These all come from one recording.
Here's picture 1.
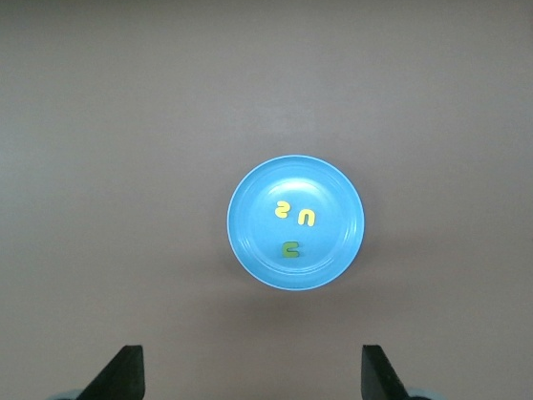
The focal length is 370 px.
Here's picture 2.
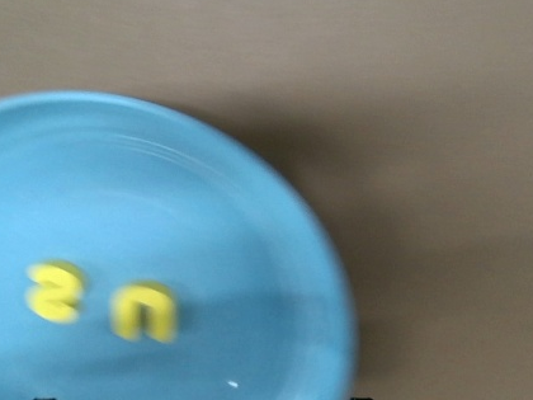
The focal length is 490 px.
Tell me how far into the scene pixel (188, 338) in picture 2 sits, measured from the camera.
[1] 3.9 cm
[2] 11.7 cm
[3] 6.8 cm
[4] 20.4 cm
[4]

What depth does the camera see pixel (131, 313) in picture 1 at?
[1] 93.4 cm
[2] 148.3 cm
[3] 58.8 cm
[3]

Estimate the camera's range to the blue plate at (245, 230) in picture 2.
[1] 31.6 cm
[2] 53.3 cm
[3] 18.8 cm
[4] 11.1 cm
[3]

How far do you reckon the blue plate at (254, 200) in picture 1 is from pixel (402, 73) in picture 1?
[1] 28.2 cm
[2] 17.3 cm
[1]

